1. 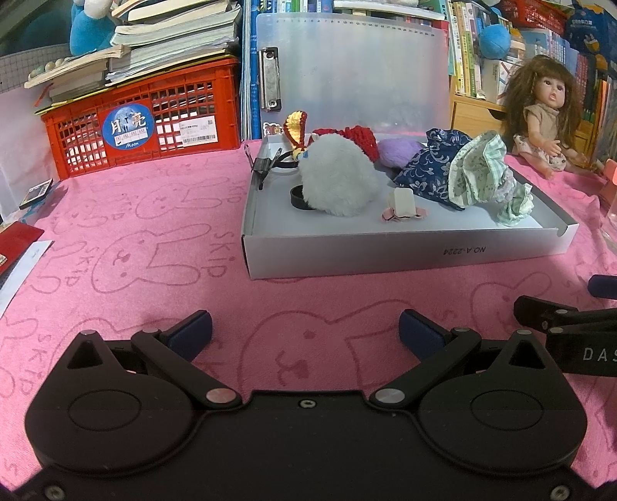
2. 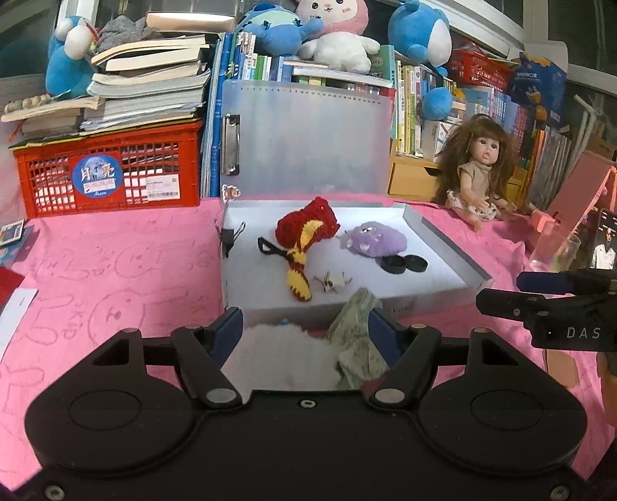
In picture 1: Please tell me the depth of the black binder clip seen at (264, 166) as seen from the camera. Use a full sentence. The distance between the lens and the black binder clip seen at (264, 166) is 10.5 inches.
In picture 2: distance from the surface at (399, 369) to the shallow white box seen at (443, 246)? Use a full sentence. The segment joining the surface at (399, 369) and the shallow white box seen at (443, 246) has a length of 14.3 inches.
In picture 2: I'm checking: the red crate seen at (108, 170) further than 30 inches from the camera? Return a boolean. False
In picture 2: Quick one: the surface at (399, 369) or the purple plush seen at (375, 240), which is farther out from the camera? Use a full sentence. Of the two, the purple plush seen at (375, 240) and the surface at (399, 369), the farther is the purple plush seen at (375, 240).
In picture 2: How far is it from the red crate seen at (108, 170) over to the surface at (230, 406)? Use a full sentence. The surface at (230, 406) lies at a distance from the red crate seen at (108, 170) of about 19.5 inches.
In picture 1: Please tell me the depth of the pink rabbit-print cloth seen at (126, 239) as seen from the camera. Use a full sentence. Measured from the camera, the pink rabbit-print cloth seen at (126, 239) is 9.0 inches away.
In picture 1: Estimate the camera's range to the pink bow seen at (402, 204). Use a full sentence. The camera depth at the pink bow seen at (402, 204) is 9.1 inches.
